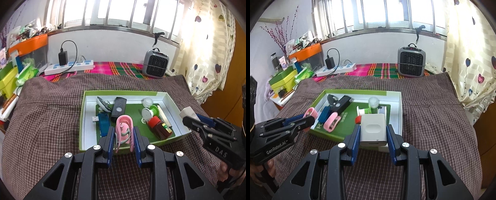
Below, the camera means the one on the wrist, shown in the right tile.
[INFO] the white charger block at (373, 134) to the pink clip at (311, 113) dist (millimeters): 124
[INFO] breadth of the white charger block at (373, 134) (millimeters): 30
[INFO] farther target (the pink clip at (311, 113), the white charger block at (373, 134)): pink clip
